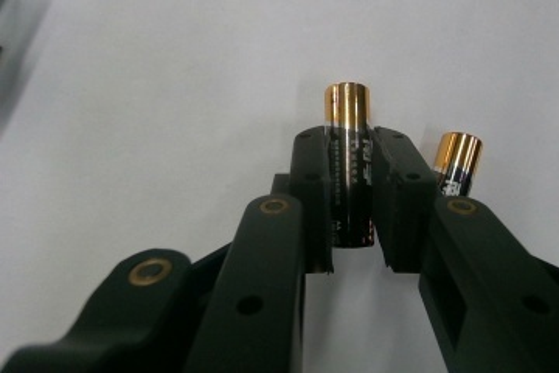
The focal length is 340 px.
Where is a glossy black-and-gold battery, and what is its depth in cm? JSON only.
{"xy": [347, 95], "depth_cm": 10.7}
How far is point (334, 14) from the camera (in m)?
0.13
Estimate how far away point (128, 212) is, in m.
0.12
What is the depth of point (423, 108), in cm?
12.6
